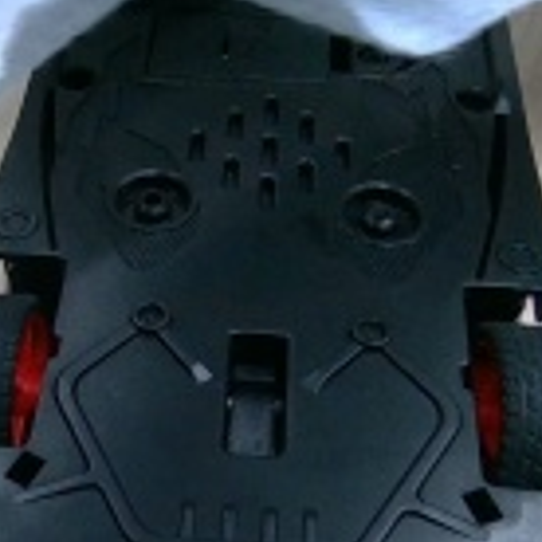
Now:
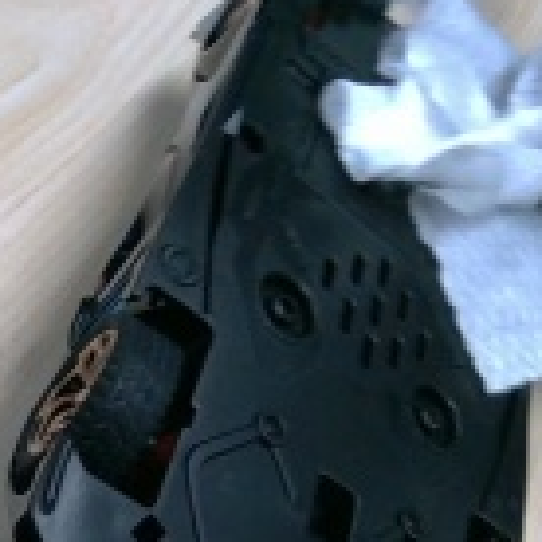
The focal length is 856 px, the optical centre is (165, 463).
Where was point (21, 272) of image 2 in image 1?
hidden
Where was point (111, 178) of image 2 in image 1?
hidden
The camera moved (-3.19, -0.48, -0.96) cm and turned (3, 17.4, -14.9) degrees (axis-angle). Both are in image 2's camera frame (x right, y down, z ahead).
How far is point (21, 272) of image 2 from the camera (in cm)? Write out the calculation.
Match in image 1: hidden, so can't triangulate
Depth ~ 14.3 cm
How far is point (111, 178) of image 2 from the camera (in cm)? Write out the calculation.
Match in image 1: hidden, so can't triangulate
Depth ~ 16.4 cm
